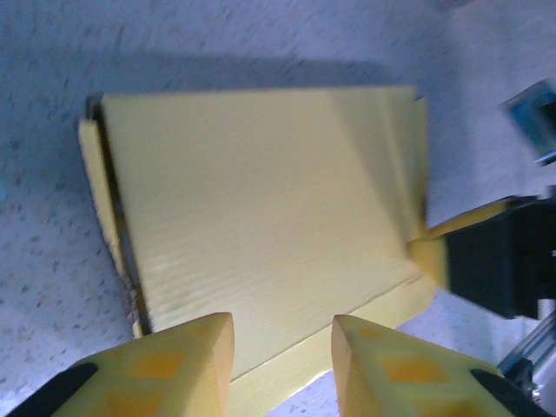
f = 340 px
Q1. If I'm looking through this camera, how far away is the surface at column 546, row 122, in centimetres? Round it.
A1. 17 centimetres.

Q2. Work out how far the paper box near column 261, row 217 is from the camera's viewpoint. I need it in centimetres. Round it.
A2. 17 centimetres.

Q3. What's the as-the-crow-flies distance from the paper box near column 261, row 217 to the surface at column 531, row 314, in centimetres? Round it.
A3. 16 centimetres.

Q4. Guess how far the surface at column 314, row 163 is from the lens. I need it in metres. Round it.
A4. 0.18 metres.

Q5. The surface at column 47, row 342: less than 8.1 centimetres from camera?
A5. No.

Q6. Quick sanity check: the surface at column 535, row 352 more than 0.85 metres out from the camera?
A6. No.

